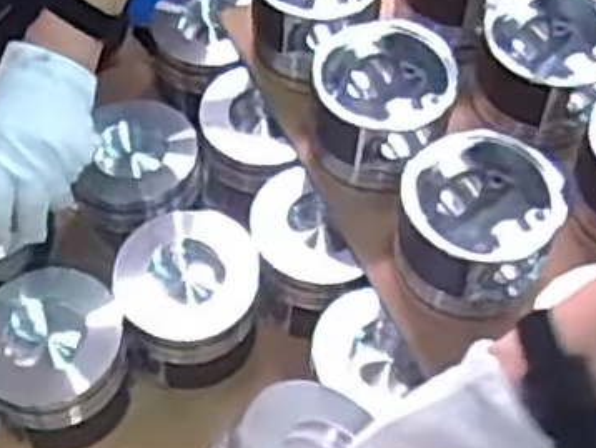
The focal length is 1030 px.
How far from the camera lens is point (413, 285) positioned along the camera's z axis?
2.532ft

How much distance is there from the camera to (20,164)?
0.709 m

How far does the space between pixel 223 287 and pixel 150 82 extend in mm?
278

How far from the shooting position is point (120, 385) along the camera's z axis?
821 millimetres

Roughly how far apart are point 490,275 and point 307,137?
0.210 meters

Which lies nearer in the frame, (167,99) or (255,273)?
(255,273)

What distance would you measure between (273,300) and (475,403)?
0.318m

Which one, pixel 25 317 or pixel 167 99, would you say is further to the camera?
pixel 167 99

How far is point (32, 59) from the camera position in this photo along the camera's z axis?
0.734 metres

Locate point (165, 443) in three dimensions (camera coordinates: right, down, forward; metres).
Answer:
(-0.104, 0.171, 0.824)

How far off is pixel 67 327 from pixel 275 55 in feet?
0.950

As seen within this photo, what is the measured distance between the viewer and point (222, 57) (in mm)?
954

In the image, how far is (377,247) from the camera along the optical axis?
0.819 metres

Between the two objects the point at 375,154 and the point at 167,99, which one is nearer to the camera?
the point at 375,154

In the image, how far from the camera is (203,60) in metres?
0.967

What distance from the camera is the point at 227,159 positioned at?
0.886m

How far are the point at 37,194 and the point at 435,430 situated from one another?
13.17 inches

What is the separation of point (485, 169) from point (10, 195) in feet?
1.150

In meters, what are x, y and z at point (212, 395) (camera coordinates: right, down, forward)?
(-0.069, 0.136, 0.837)

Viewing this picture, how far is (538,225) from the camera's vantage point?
2.410 feet

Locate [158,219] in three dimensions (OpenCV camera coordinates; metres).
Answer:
(-0.113, -0.004, 0.835)
